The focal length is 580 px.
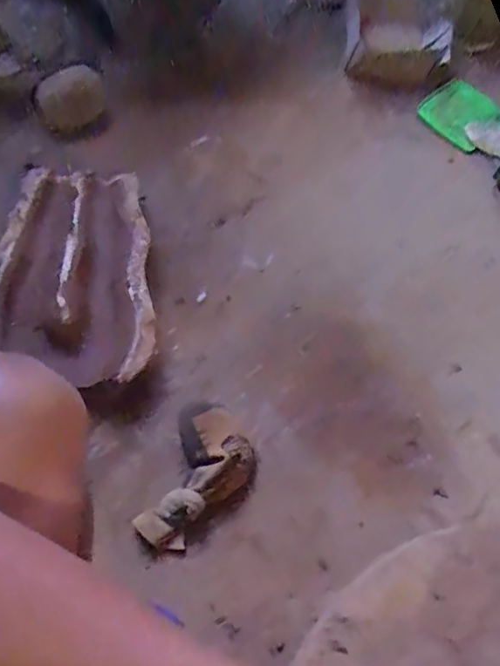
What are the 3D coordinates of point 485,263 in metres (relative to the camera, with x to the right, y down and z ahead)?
(0.380, -0.112, 0.946)

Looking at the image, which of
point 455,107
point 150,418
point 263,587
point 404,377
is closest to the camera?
point 263,587

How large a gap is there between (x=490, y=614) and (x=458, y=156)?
31.60 inches

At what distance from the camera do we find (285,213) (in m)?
0.935

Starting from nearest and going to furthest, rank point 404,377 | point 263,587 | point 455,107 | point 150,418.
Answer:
point 263,587 < point 150,418 < point 404,377 < point 455,107

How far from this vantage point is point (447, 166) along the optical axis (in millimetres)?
1014

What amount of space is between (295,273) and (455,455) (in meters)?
0.351

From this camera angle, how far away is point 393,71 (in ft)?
3.533

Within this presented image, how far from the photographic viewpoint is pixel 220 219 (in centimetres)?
88.8

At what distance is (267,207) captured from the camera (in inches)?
36.67

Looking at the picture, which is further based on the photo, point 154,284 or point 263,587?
point 154,284

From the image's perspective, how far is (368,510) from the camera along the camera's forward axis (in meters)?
0.749

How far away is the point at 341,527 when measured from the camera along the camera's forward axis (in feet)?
2.422

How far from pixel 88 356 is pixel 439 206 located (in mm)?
625

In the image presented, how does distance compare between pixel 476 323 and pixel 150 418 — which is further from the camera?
pixel 476 323

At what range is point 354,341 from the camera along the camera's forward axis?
87.4 centimetres

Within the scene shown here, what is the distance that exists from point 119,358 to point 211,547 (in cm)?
27.5

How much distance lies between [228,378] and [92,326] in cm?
19.8

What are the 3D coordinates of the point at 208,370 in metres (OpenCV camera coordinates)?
(-0.059, 0.054, 0.818)

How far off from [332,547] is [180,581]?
0.638ft

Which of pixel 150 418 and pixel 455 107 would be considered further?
pixel 455 107

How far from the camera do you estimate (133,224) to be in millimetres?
818

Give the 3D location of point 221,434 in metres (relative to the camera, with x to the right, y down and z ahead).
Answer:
(-0.036, 0.126, 0.713)
